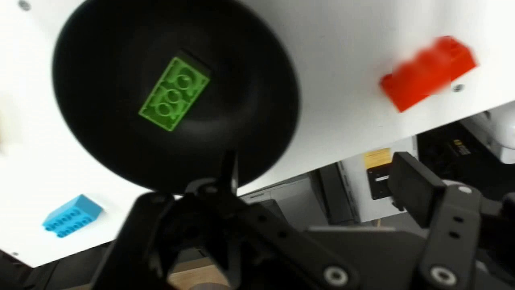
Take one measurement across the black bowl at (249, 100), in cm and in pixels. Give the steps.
Actual size: about 16.5 cm
Edge pixels: (55, 96), (299, 96)
Apparent size = 299 - 55 = 244 px
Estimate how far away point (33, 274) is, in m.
1.575
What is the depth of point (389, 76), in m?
0.263
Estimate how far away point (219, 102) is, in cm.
27.2
